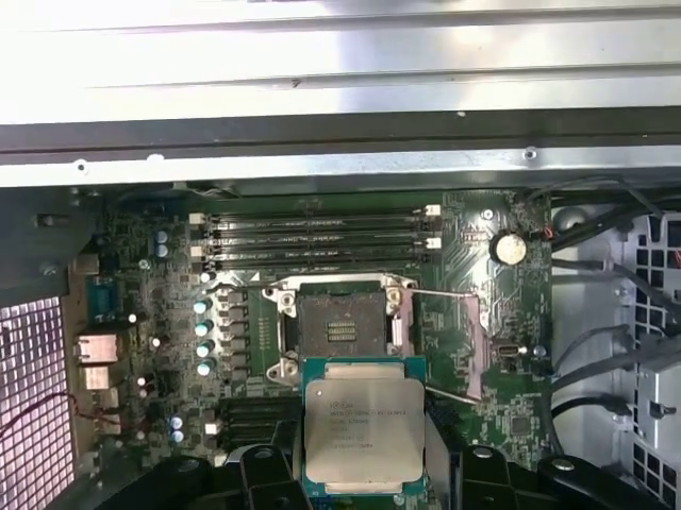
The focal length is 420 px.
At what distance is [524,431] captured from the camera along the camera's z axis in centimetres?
29.2

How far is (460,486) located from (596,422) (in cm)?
27.1

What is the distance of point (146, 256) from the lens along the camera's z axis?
0.281 meters

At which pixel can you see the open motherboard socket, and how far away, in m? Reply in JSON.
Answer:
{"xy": [337, 325], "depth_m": 0.282}

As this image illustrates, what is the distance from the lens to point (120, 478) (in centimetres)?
27.4

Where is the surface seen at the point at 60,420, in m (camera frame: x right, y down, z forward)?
(-0.160, 0.091, 0.239)

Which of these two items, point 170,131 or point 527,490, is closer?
point 527,490

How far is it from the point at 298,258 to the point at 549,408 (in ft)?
0.648

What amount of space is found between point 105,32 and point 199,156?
239 millimetres

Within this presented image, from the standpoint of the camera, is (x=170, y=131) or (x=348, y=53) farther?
(x=348, y=53)

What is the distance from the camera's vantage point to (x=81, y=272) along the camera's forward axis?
0.839 ft

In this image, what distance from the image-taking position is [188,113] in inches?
11.86

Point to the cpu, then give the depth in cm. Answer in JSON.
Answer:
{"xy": [364, 430], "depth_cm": 15.2}

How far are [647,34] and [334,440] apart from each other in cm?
35.0

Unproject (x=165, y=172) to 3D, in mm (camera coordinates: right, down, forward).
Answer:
(-53, -27, 129)

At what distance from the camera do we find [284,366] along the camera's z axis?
282 mm

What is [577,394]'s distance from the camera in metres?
0.303

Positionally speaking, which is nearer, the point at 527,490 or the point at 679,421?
the point at 527,490

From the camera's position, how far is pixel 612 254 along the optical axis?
30.3 centimetres
